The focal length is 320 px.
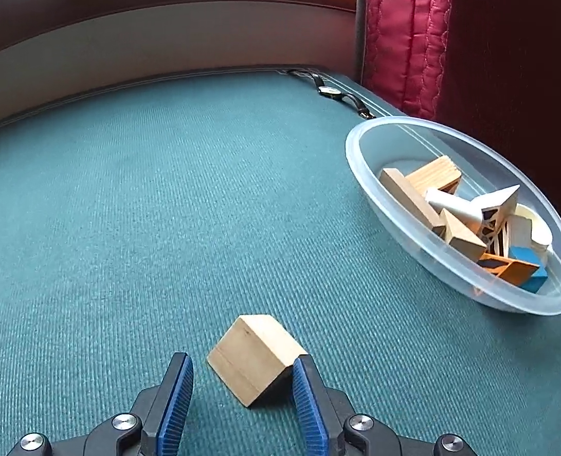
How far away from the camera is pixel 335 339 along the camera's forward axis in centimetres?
14.6

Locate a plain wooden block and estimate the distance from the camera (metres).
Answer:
(255, 360), 0.113 metres

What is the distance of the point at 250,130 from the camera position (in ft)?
0.980

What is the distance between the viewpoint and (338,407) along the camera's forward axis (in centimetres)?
8.2

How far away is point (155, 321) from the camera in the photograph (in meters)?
0.140

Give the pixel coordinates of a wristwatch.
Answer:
(330,92)

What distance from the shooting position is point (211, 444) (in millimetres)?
101

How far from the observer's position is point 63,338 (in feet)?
0.406

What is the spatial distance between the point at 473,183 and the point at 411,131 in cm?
8.6

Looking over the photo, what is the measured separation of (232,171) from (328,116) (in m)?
0.164

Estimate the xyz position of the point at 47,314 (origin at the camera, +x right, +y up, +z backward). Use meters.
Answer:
(-0.125, -0.043, -0.132)

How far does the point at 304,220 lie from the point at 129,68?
0.406m

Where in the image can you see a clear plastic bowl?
(352, 156)

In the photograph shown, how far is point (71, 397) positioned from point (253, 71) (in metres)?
0.494

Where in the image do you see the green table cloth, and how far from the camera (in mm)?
[86,238], 175 mm

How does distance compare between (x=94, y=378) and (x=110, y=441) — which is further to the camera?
(x=94, y=378)

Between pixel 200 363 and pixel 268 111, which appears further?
pixel 268 111

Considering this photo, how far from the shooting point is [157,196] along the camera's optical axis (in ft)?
0.690

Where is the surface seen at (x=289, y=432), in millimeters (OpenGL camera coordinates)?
(6, -83, -110)

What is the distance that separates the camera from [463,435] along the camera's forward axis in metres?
0.112

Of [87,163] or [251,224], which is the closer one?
[251,224]
